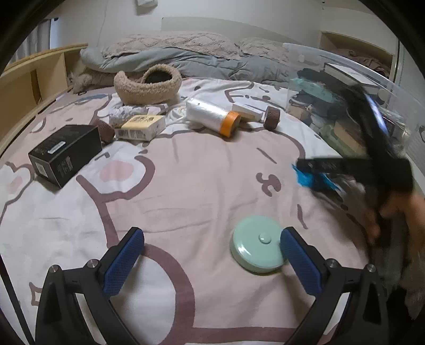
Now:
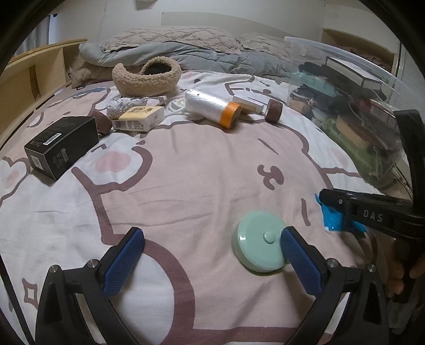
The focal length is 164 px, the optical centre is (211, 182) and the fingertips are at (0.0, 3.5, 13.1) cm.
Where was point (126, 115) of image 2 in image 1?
[129, 124]
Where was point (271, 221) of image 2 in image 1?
[269, 223]
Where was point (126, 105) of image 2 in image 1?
[128, 113]
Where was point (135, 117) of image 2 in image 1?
[138, 126]
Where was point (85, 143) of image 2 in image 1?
[89, 151]
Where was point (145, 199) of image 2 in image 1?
[149, 208]
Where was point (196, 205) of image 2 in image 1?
[196, 213]
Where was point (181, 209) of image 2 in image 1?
[182, 217]
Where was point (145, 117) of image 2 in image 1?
[147, 126]
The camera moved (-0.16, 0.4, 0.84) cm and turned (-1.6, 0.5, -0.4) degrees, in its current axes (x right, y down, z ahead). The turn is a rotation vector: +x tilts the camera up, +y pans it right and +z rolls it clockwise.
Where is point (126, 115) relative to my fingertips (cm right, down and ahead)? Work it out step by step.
In image 1: (129, 124)
Lens distortion: too large to triangulate
Depth ≈ 21.1 cm
Right of the camera ≈ -12.9 cm
Down from the camera ≈ -10.3 cm
From the fingertips = (right, down, depth) − fingertips = (-12.9, -10.3, 21.1) − (0.0, 3.5, 13.1) = (-12.9, -13.8, 8.0) cm
Between the fingers? no
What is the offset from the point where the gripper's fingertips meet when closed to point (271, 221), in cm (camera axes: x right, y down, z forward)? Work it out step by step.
In image 1: (269, 223)
Lens distortion: small
Without the rotation = (269, 223) rotated by (1.6, -0.5, 0.4) degrees = (267, 218)
Disparity in x = 267 − 271 = -4 px, too small to triangulate
Depth ≈ 11.9 cm
Right of the camera ≈ 4.8 cm
Down from the camera ≈ 3.1 cm
From the fingertips = (right, down, depth) − fingertips = (4.8, 3.1, 11.9) − (0.0, 3.5, 13.1) = (4.8, -0.4, -1.2) cm
Between the fingers? maybe
